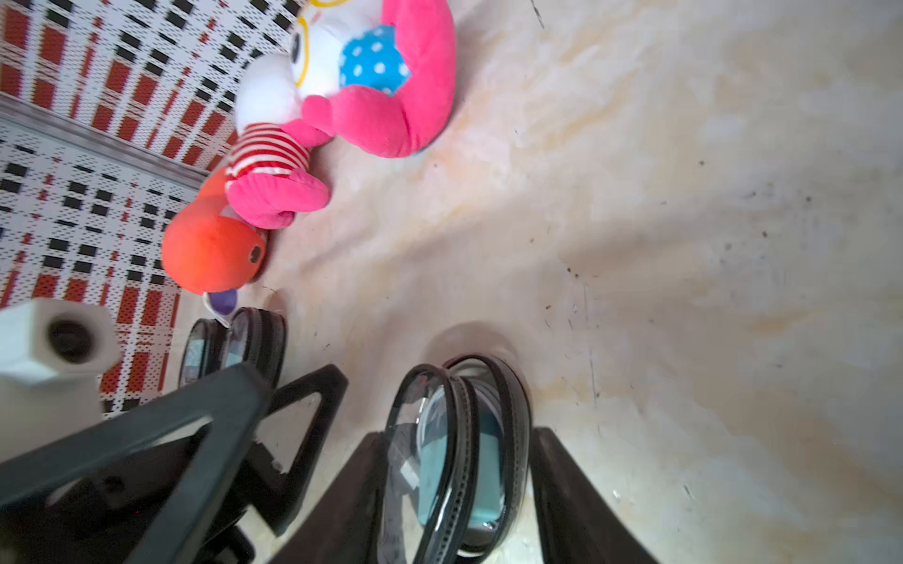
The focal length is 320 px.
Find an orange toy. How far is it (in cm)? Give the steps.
Location: (214, 249)
Opposite edges: (165, 269), (242, 220)
Apparent span = sqrt((242 - 165)^2 + (269 - 220)^2) = 91 px
Actual span: about 9.7 cm
Distance from the camera = focal length * actual span / apparent span = 320 * 9.7 / 91 = 34.1 cm
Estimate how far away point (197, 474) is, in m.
0.089
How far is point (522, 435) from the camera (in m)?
0.163
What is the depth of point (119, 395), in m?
0.568
